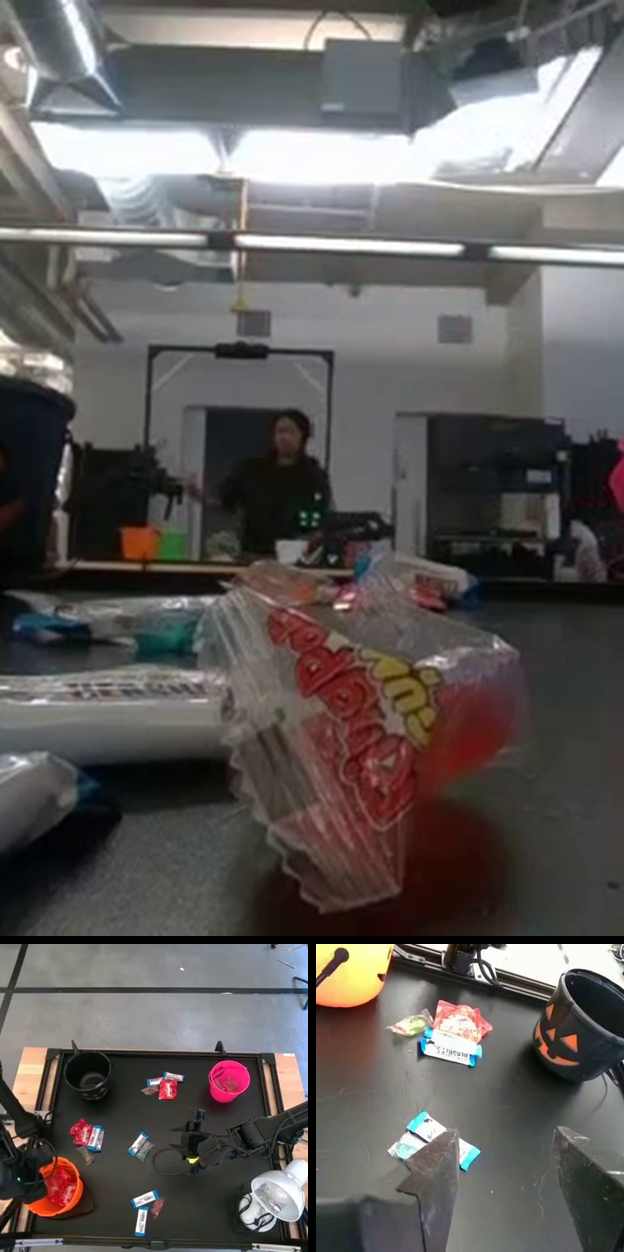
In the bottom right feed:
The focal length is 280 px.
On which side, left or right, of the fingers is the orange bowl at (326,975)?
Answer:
Left.
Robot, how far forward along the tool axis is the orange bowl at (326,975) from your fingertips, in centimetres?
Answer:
~25.6 cm.
